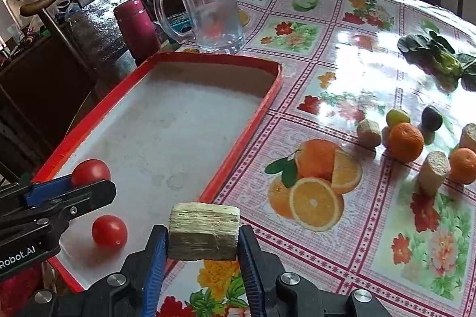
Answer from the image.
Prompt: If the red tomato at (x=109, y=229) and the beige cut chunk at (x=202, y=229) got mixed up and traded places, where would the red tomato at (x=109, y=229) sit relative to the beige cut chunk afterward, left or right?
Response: right

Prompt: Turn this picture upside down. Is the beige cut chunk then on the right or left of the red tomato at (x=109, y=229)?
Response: left

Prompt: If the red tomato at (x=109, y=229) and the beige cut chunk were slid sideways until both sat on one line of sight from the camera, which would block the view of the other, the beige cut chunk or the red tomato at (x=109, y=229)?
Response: the beige cut chunk

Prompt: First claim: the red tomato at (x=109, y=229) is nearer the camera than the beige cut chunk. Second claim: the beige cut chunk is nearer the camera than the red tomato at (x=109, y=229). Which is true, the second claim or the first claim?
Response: the second claim

